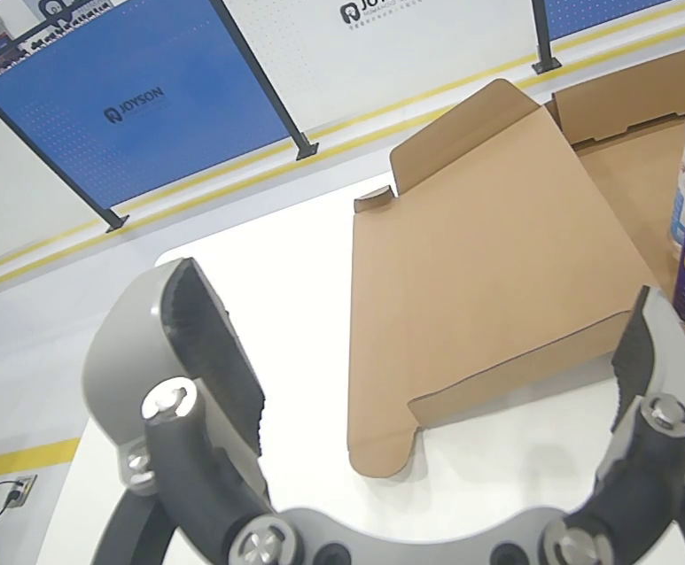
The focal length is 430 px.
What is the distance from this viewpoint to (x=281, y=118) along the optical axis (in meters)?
2.497

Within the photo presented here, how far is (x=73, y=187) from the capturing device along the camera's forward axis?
2.996m

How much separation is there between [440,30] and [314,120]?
0.877 metres

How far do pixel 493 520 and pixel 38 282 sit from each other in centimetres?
342.8

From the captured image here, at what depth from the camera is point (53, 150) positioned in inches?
109.79

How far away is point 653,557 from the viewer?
0.224 m

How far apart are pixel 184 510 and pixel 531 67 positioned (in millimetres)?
2644

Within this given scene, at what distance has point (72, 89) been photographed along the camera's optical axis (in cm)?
248.5

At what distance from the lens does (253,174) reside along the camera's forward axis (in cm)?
266.2

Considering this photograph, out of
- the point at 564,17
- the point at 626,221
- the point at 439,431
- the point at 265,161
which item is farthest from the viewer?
the point at 265,161

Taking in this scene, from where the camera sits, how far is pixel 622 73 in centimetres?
40.2

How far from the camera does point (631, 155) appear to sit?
41.2 centimetres

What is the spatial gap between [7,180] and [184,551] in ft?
11.379

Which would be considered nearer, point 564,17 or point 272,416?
point 272,416

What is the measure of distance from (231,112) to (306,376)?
2422mm

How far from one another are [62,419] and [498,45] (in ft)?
8.877

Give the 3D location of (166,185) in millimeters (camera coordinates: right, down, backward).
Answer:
(-1151, -640, -2972)

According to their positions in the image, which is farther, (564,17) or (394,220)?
(564,17)

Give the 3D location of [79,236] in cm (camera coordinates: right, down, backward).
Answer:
(-181.6, -32.1, -321.9)

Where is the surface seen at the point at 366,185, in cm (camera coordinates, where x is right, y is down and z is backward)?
(3.3, -13.4, -59.0)

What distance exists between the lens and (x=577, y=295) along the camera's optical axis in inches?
11.56

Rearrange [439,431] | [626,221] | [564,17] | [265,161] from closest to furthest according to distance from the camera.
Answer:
[439,431] < [626,221] < [564,17] < [265,161]

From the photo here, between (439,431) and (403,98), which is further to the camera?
(403,98)
